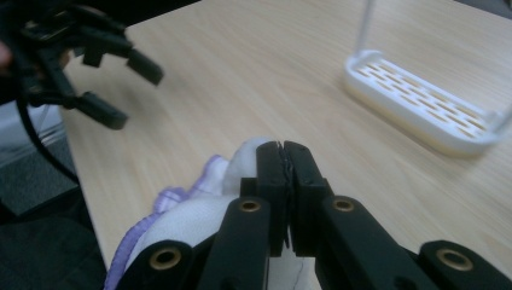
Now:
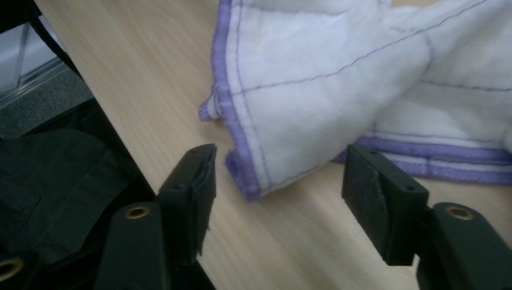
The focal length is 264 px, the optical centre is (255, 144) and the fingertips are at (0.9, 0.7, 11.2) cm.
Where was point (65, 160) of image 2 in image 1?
[61, 252]
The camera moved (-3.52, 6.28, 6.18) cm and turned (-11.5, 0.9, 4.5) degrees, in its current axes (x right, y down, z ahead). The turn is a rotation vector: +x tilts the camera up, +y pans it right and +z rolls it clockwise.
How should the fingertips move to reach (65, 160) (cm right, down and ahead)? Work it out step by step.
Match in image 1: (61, 252)
Lens distortion: small
With the camera's turn undone = (61, 252) rotated by (11.5, -0.9, -4.5) degrees = (74, 209)
Parallax in y = 209 - 160 = 49 px
Pixels from centre = 209 - 144 = 65 px
Depth = (focal length · move down - pixels from centre · move ahead) / parallax = (264 · 6.28 - 65 · 6.18) / 49 = (1657.92 - 401.7) / 49 = 1256.22 / 49 = 25.6 cm
Right of the camera ≈ -18.6 cm
Down from the camera ≈ 1.5 cm
From the fingertips = (right, down, depth) - fingertips = (-18.6, 1.5, 25.6) - (0.9, 0.7, 11.2) = (-19.5, 0.8, 14.4) cm
Would closing now pinch that exact spot? no
